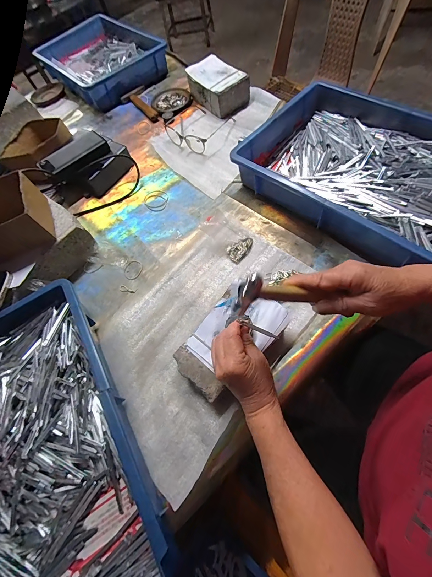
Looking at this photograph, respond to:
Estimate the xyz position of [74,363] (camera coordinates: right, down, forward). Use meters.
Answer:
(-0.219, 0.116, 0.410)

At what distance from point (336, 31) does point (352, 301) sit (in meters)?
0.966

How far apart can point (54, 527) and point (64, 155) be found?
65.5cm

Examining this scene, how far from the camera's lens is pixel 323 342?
404mm

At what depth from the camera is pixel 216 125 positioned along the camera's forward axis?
65.6cm

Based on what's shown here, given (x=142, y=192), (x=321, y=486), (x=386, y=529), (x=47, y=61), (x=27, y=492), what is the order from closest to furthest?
1. (x=386, y=529)
2. (x=321, y=486)
3. (x=27, y=492)
4. (x=142, y=192)
5. (x=47, y=61)

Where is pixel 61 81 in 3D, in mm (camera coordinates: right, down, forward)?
(-473, -632, 809)

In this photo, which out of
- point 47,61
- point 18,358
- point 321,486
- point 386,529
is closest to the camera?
point 386,529

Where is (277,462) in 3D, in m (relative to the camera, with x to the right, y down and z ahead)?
(0.065, 0.184, 0.280)

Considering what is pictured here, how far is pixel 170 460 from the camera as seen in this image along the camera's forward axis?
35.4 cm

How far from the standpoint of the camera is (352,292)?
0.274 m

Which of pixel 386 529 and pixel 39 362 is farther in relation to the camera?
pixel 39 362

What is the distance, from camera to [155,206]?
0.580m

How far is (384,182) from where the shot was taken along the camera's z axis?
468 millimetres

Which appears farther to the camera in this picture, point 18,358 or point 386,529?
point 18,358

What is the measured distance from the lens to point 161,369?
41.6 centimetres

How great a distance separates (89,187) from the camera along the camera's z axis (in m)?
0.591

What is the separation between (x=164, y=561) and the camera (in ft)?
0.843

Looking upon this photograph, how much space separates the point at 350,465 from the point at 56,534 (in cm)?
40.7

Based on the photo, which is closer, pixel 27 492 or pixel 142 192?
pixel 27 492

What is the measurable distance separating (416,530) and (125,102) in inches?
39.08

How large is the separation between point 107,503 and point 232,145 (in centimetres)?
70.2

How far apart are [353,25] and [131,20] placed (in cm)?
211.6
